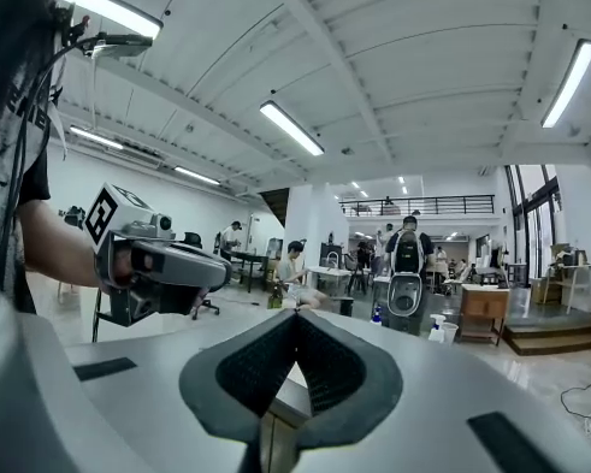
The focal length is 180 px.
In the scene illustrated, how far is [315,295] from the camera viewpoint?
2727mm

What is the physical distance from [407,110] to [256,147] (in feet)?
7.87

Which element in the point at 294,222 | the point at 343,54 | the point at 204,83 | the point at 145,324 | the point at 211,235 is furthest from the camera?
the point at 211,235

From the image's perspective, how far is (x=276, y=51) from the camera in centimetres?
121.7

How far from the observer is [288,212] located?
443.1 cm

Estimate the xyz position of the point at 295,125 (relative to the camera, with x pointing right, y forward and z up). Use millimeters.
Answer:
(-2, 1990, 1350)

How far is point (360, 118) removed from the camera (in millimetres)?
2069

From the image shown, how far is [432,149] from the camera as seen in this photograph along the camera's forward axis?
237.7 cm

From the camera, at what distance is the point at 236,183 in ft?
15.97

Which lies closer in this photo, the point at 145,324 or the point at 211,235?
the point at 145,324

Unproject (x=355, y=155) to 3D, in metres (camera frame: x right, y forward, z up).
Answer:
(1.112, 3.056, 1.471)

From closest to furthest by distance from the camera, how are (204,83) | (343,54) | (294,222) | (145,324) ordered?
(343,54), (145,324), (204,83), (294,222)

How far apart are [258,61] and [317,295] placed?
10.136ft

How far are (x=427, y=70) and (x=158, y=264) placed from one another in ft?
7.70

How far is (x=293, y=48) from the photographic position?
1.18 meters

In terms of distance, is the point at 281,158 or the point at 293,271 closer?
the point at 293,271

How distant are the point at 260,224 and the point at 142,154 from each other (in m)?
3.68

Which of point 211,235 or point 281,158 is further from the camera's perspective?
point 211,235

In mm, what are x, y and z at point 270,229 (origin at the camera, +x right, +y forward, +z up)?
(-793, 5675, 223)

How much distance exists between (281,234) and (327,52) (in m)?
5.07

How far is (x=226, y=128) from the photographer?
2.42m

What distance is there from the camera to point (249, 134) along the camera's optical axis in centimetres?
275.2

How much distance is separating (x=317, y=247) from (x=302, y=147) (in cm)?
196.9
